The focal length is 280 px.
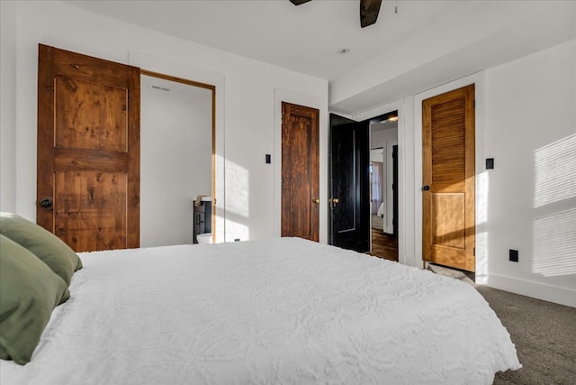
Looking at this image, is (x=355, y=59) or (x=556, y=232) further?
(x=355, y=59)

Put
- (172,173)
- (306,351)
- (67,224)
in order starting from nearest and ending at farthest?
(306,351) < (67,224) < (172,173)

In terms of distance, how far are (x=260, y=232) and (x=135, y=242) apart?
1.40 meters

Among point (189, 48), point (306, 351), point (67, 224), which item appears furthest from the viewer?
point (189, 48)

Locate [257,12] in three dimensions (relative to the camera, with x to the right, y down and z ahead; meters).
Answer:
(-0.28, -1.65, 2.59)

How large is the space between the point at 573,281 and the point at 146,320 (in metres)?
3.26

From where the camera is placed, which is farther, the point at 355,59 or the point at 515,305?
the point at 355,59

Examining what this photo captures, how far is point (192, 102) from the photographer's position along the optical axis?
4.78m

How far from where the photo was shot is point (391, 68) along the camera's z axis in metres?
3.27

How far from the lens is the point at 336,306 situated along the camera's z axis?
86cm

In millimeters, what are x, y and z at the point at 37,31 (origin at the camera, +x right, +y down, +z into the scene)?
(-2081, -1338, 2348)

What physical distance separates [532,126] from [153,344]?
344 cm

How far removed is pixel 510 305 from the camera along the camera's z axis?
2420mm

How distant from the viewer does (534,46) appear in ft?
8.34

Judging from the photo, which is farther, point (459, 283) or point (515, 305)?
point (515, 305)

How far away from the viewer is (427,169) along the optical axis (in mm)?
3584

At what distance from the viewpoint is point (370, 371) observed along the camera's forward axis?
705mm

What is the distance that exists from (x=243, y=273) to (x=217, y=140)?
2.30 m

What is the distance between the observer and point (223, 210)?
327 cm

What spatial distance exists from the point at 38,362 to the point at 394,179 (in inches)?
263

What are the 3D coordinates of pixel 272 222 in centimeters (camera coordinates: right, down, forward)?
(-20, 38, 361)

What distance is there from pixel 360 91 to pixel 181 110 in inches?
114

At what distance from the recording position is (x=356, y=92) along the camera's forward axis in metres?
3.79
